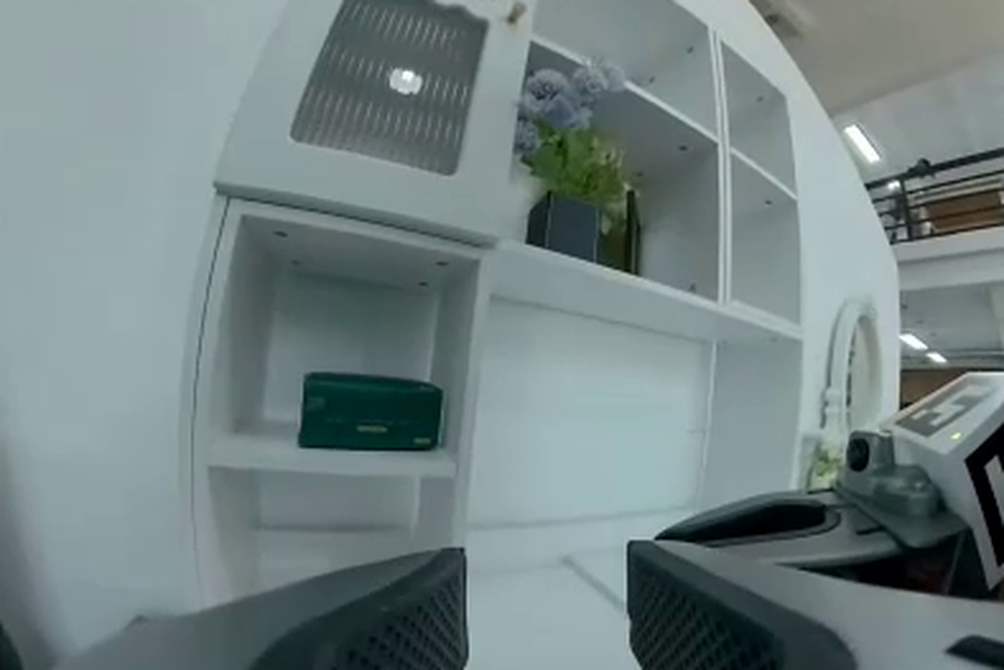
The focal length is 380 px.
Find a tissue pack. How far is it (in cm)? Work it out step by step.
Pixel: (373, 413)
Edge pixels: (302, 410), (442, 414)
Apparent size = √((442 - 302)² + (414 - 410)²) = 140 px
Real size ≈ 15.8 cm
Distance = focal length · real size / apparent size = 380 · 15.8 / 140 = 42.9 cm
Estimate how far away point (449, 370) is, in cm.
47.0
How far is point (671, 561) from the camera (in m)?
0.077
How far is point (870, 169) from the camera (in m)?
3.627
